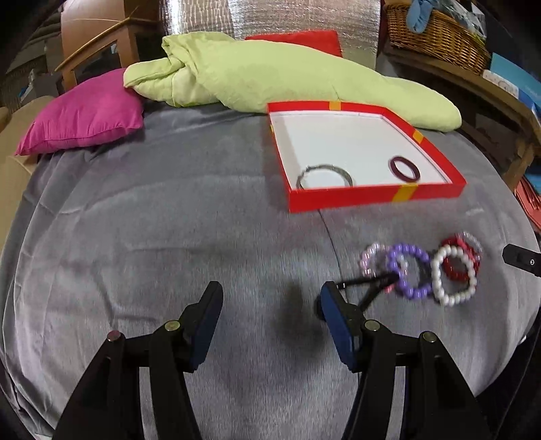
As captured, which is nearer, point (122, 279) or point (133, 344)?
point (133, 344)

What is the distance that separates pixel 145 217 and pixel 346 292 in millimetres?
226

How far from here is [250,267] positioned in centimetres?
17.0

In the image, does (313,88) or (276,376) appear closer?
(276,376)

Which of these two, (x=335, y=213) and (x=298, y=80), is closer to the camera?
(x=335, y=213)

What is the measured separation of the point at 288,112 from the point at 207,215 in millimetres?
284

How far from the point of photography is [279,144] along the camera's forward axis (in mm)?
291

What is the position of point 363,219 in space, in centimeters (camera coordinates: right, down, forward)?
(9.5, -1.3, 19.6)

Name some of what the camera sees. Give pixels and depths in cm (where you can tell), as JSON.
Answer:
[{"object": "magenta cushion", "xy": [85, 115]}, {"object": "dark maroon bangle", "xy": [404, 168]}, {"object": "red cushion", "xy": [304, 39]}, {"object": "black ring", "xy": [367, 288]}, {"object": "lime green quilt", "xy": [287, 78], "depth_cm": 32.2}, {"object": "wicker basket", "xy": [436, 34]}]

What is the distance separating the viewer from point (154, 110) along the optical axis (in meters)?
0.39

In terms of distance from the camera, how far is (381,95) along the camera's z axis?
1.101ft

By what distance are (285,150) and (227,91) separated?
0.637ft

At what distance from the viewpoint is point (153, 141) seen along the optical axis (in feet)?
1.23

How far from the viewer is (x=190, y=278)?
165mm

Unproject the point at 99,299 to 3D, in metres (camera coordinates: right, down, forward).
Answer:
(-0.173, 0.068, 0.150)

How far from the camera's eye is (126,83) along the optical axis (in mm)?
293

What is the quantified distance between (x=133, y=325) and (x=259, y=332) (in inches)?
4.36

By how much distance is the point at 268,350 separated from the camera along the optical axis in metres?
0.13
